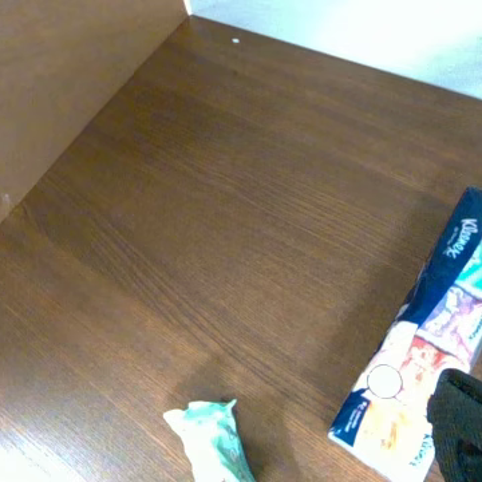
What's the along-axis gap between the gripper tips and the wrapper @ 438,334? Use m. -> 0.217 meters
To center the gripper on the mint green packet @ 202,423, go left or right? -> Left
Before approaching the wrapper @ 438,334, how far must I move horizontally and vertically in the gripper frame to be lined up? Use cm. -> Right by 18.0 centimeters, down by 15.3 centimeters
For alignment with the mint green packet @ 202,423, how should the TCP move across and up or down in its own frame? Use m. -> Left by 0.015 meters, down by 0.235 meters
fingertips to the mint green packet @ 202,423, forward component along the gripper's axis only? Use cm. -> 19.8 centimeters
